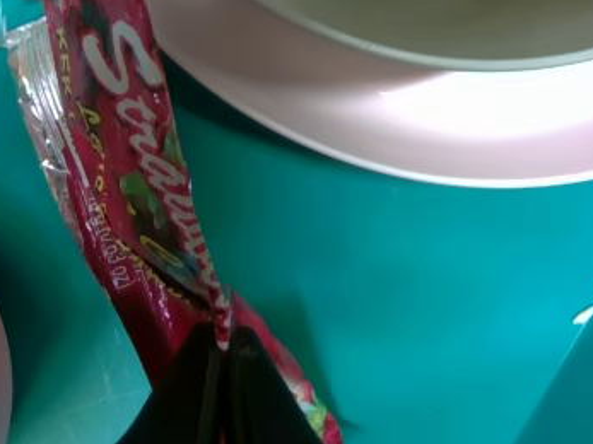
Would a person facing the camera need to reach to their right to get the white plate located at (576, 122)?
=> no
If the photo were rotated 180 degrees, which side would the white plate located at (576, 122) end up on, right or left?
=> left
